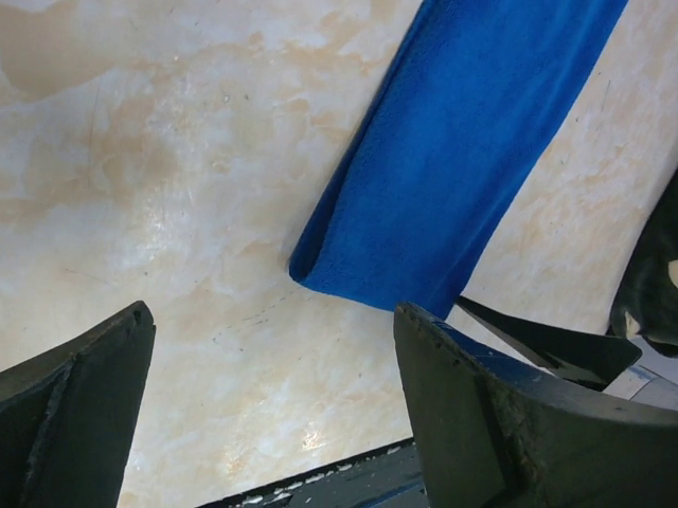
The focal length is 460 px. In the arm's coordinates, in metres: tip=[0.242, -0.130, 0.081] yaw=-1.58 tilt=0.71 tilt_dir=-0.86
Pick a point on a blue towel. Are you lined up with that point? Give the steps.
Blue towel: at (491, 68)
Going straight down, the gripper lands at: (185, 241)
Offset right in the image ≈ 0.194 m
Offset up in the image ≈ 0.069 m
Image right, in the arm's axes = (cos(yaw), sin(yaw)) = (cos(-1.58), sin(-1.58)) = (-0.009, -1.000)
Image up, in the arm's axes = (-sin(yaw), cos(yaw)) = (1.000, -0.009)
Move = offset right · image right + offset up · image up = 0.194 · (-0.009, -1.000) + 0.069 · (1.000, -0.009) = (0.067, -0.195) m
New position = tip + move = (0.242, -0.130) + (0.067, -0.195) = (0.309, -0.325) m
Distance to move = √(0.067² + (-0.195)²) = 0.206 m
Lined up (within 0.02 m)? 0.206 ≥ 0.02, so no
